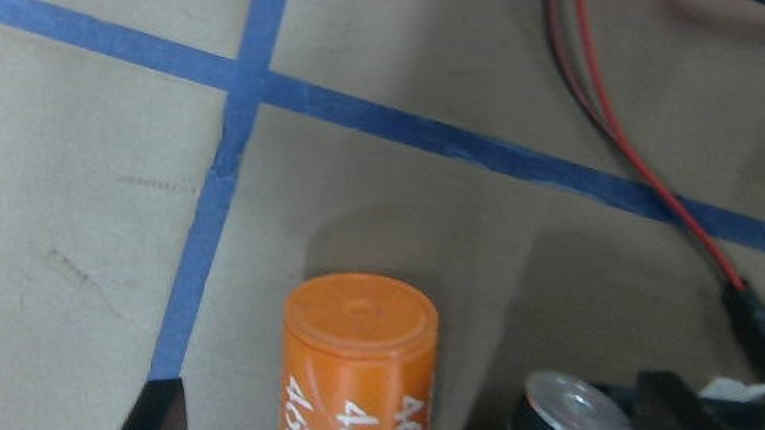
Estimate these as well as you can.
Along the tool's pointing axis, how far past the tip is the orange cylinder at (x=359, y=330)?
4.5 cm
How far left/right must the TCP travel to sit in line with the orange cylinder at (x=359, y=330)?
0.9 cm to the left
